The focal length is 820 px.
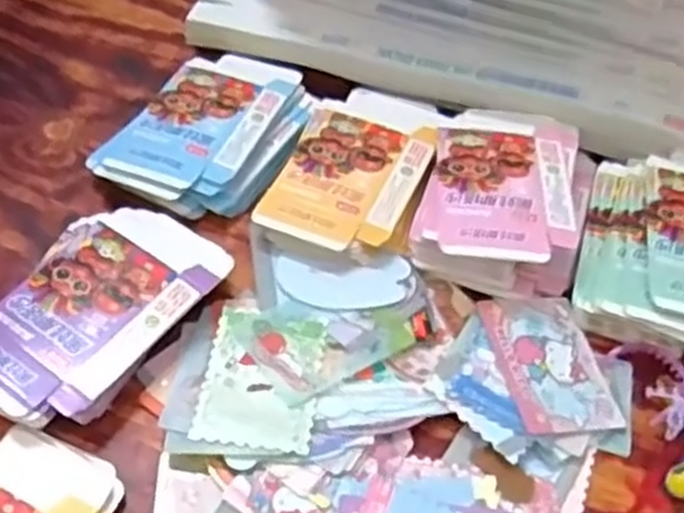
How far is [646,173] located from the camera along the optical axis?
546 millimetres

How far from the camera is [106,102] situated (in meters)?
0.594

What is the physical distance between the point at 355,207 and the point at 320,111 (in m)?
0.095

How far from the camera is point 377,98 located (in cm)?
59.2

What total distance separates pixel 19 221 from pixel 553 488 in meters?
0.358

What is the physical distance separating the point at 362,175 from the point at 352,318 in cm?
10.9

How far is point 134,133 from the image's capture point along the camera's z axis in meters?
0.536

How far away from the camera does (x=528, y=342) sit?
487mm

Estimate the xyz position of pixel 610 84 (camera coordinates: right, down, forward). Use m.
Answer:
(0.187, -0.120, 0.582)

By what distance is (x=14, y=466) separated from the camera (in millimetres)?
402

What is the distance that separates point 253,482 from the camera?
416 millimetres

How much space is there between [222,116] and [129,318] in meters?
0.175

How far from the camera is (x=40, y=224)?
1.694 ft

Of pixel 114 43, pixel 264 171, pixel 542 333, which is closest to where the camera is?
pixel 542 333

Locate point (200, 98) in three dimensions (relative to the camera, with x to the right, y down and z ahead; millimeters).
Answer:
(-99, -111, 567)

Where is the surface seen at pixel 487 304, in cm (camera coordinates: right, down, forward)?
(8.8, 2.9, 50.3)

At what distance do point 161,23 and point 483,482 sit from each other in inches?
17.25

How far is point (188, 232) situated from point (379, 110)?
17.6 centimetres

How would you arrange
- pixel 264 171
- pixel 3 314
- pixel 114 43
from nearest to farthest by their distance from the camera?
pixel 3 314 < pixel 264 171 < pixel 114 43

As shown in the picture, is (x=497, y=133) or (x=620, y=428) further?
(x=497, y=133)

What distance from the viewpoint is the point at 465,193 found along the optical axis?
516mm

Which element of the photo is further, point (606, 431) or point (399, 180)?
point (399, 180)
